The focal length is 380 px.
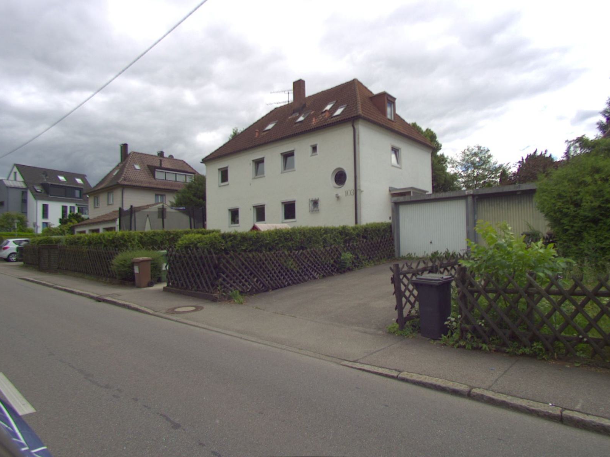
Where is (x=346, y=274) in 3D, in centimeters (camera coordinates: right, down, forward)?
(135, 144, 1226)

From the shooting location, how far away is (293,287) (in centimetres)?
1049

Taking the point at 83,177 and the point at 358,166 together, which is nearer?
the point at 358,166

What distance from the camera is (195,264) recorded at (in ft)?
33.2

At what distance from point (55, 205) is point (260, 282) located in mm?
67338

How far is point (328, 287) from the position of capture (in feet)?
33.0

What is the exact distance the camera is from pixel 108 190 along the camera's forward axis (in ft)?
127

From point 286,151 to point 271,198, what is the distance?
9.48ft

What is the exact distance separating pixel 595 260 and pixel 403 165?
1521cm

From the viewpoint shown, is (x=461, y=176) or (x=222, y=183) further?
(x=461, y=176)

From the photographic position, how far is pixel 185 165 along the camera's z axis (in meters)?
46.9

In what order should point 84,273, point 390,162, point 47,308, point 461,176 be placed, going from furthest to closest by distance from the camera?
point 461,176
point 390,162
point 84,273
point 47,308

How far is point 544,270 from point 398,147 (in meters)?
17.6

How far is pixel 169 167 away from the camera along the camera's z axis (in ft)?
147

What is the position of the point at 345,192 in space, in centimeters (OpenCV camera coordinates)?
(206, -174, 1905)

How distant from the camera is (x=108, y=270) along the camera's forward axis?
13.6 metres

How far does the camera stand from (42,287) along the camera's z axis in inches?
530

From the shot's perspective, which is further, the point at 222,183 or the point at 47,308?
the point at 222,183

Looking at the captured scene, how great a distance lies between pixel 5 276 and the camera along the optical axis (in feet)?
57.8

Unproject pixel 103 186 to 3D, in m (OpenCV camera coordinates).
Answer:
(-21.15, -4.31, 40.31)

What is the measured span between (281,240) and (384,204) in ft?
34.8

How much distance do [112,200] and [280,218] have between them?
24.2 m

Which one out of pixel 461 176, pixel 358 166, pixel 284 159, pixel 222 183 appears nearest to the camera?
pixel 358 166
